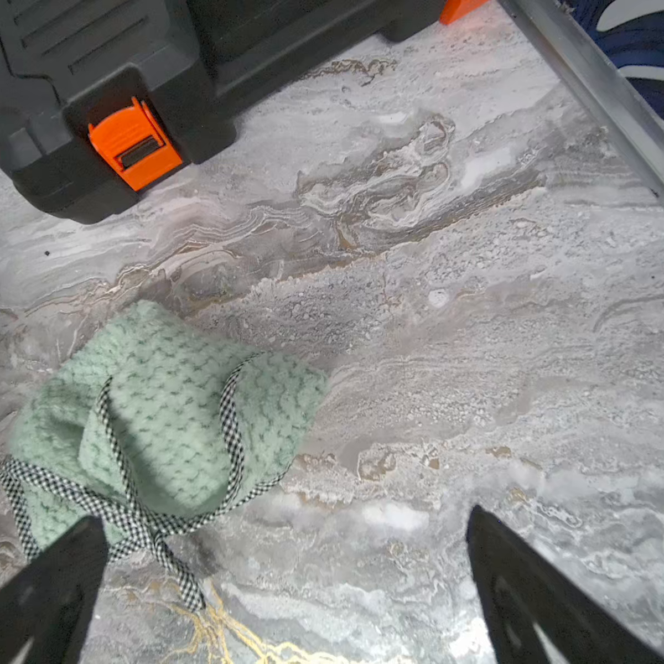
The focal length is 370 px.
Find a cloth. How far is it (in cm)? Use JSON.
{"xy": [164, 427], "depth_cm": 18.8}
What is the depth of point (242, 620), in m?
0.195
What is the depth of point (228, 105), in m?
0.218
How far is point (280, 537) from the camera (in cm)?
20.1
